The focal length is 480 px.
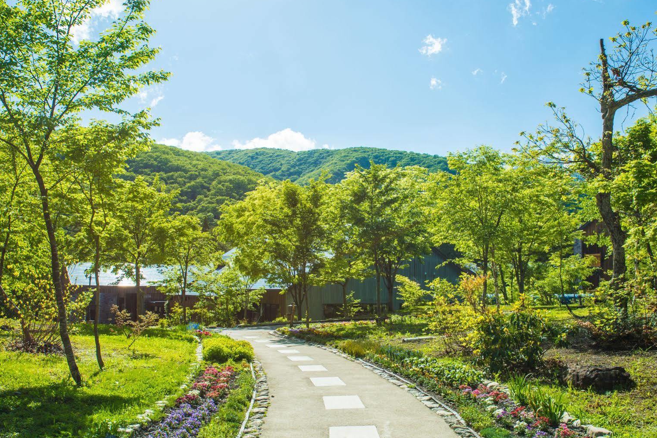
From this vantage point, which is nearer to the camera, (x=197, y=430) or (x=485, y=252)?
(x=197, y=430)

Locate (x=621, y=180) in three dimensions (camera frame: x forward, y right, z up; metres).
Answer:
(8.03, 5.02, 0.66)

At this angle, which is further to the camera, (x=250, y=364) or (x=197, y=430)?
(x=250, y=364)

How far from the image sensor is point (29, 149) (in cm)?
822

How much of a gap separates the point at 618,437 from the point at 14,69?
981 centimetres

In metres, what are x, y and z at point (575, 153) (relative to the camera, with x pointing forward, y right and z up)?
(12.96, 6.79, 1.79)

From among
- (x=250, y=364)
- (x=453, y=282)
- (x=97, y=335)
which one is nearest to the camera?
(x=97, y=335)

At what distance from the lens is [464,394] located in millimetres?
7744

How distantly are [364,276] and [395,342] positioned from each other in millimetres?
11541

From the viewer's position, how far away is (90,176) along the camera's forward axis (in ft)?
30.1

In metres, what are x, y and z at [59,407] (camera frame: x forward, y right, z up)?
(6.51, -3.58, -2.52)

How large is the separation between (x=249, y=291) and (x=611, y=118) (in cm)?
2383

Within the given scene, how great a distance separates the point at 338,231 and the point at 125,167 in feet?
42.2

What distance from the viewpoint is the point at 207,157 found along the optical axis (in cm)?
7608

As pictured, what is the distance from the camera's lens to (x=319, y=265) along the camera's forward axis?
21603 mm

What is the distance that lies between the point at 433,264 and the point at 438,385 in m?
29.2

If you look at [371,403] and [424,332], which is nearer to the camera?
[371,403]

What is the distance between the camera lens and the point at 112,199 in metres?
9.85

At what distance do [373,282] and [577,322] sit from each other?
78.8 ft

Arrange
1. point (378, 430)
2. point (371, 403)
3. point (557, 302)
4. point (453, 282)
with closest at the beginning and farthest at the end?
point (378, 430) < point (371, 403) < point (557, 302) < point (453, 282)

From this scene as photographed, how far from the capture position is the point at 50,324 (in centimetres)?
1098

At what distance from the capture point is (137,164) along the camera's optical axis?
201 ft

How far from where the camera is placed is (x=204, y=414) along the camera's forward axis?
23.9 ft
